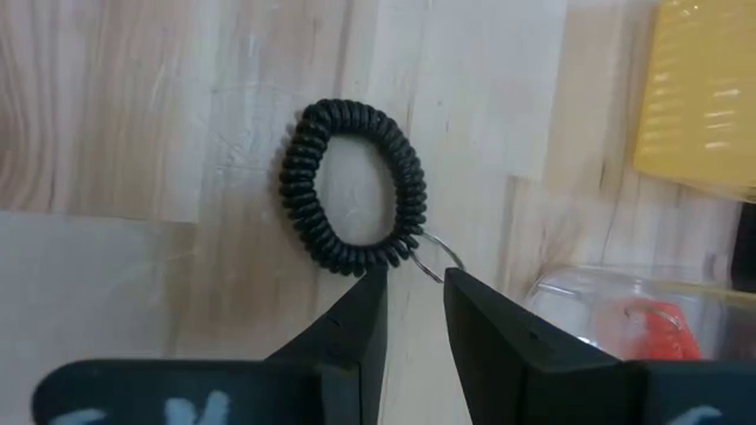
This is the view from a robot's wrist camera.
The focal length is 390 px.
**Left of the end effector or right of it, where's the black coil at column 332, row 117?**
Left

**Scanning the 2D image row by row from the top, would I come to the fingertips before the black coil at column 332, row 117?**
No

